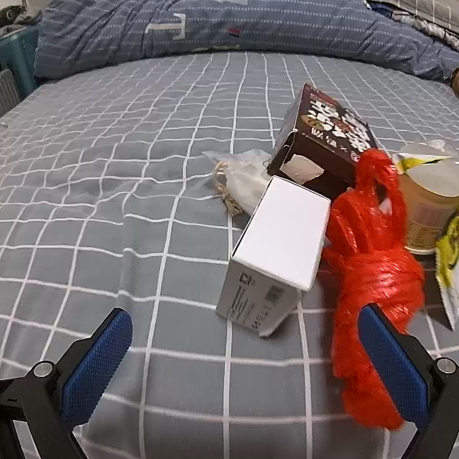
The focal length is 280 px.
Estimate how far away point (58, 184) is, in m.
0.280
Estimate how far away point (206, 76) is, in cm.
54.5
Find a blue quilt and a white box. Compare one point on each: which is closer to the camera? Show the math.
Blue quilt: pixel (99, 19), depth ~ 58.0 cm
White box: pixel (275, 256), depth ~ 13.2 cm
Depths: 13.2 < 58.0
Closer: white box
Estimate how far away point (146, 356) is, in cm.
15.5
